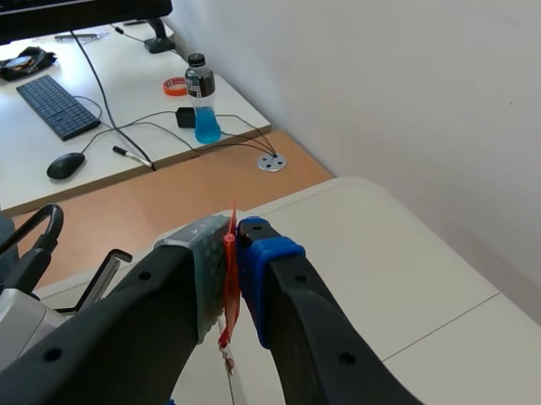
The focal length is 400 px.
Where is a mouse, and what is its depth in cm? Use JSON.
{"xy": [64, 166], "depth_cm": 95.6}
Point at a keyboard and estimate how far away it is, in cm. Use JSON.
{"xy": [55, 105], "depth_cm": 117.7}
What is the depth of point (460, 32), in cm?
54.0
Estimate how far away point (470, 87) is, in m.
0.559
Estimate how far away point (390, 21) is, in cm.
64.1
